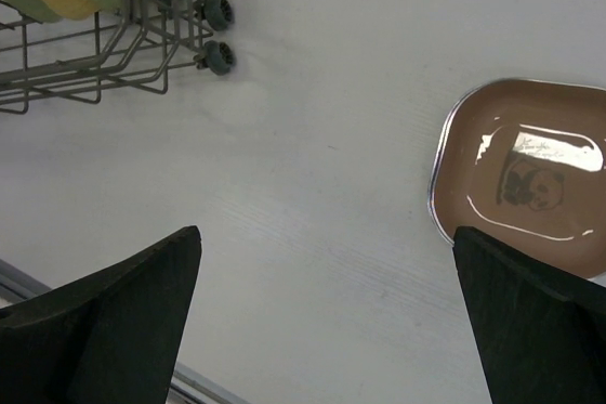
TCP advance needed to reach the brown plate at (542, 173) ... 14.2 cm
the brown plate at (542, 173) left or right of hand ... right
